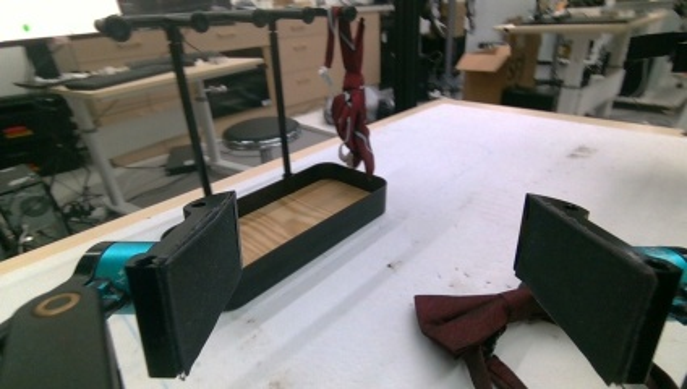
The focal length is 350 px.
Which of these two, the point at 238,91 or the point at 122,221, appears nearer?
the point at 122,221

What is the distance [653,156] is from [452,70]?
3706 mm

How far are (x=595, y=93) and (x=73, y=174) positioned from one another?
10.707ft

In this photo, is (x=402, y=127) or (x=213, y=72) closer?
(x=402, y=127)

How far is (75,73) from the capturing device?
1.372 metres

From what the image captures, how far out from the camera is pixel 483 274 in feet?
0.882

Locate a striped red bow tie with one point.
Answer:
[349, 114]

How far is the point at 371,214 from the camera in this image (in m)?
0.342

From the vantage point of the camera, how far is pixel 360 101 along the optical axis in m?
0.343

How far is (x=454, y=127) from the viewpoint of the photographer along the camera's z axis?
58.8 centimetres

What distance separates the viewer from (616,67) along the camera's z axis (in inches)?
90.92

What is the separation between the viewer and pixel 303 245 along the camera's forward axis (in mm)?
283

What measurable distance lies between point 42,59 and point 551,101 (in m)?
2.390

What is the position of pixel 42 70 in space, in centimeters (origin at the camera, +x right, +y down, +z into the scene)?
(-116.0, -47.8, 134.5)

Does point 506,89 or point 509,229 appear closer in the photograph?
point 509,229

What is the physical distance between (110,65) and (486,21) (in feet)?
10.994

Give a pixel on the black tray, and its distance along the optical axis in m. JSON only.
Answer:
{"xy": [357, 211], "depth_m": 0.322}

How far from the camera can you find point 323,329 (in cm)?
23.2

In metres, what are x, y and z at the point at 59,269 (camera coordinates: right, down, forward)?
(-0.250, 0.066, 0.306)
